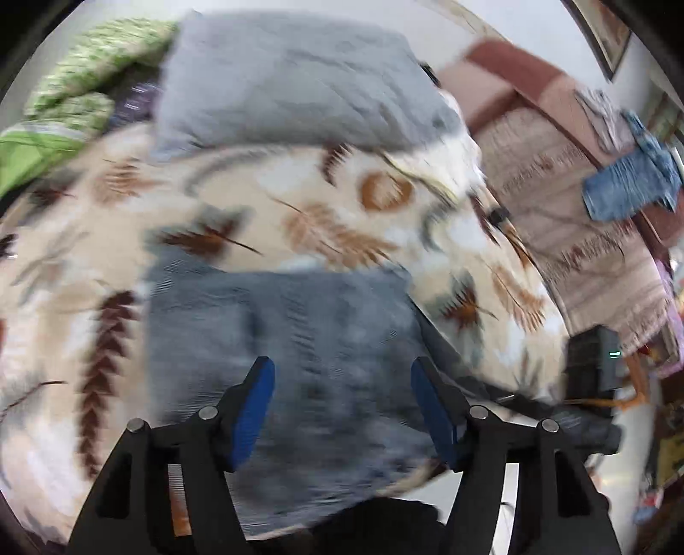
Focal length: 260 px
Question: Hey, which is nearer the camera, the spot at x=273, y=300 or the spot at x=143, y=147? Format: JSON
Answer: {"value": "spot at x=273, y=300"}

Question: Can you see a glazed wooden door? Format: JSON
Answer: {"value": false}

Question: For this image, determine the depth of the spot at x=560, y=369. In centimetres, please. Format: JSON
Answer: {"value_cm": 35.2}

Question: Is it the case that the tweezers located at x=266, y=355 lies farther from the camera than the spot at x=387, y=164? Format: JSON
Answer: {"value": null}

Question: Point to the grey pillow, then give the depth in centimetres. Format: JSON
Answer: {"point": [290, 81], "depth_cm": 34.5}

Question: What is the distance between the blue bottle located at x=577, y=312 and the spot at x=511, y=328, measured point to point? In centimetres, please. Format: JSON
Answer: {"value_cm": null}

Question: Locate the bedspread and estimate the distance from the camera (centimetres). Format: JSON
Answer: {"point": [350, 204], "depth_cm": 39.9}

